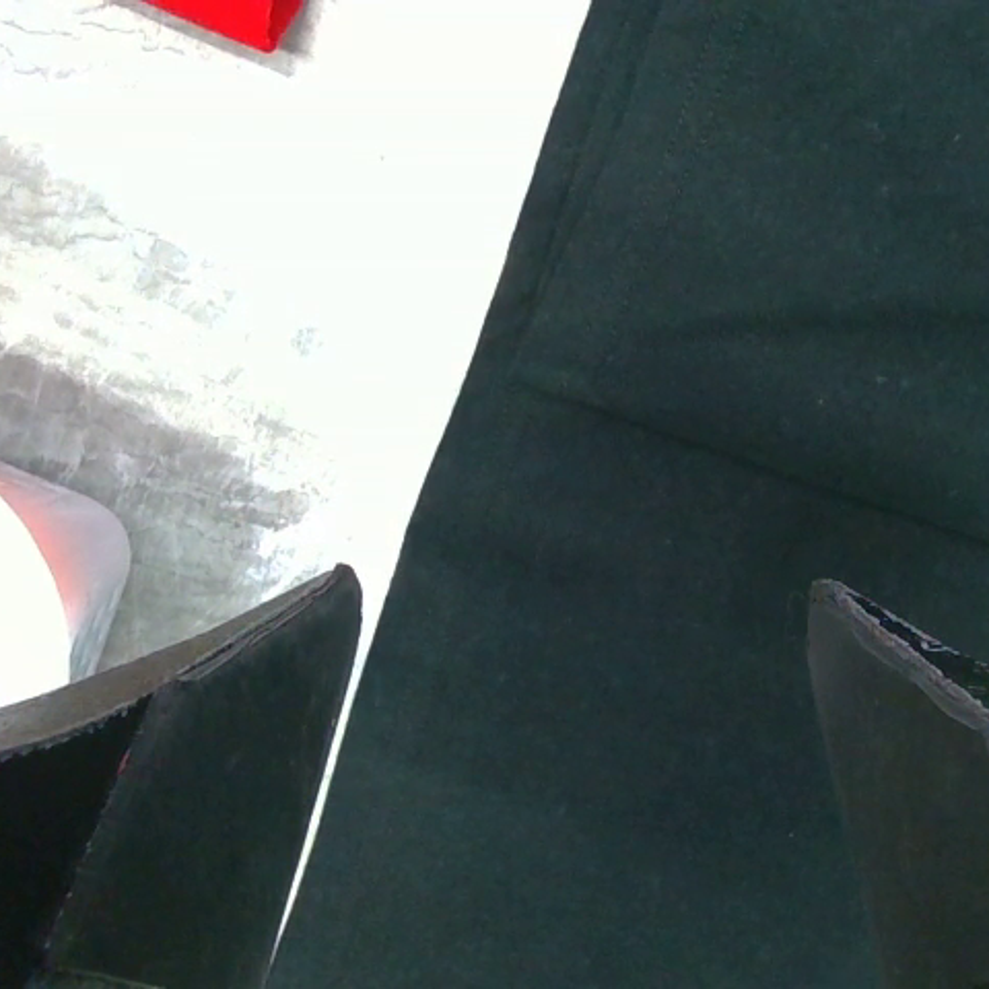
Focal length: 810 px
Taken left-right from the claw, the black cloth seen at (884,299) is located 3 inches right.
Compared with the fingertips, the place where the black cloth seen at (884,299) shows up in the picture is higher.
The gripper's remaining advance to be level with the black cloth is 4 inches.
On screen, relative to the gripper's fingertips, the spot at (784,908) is lower.
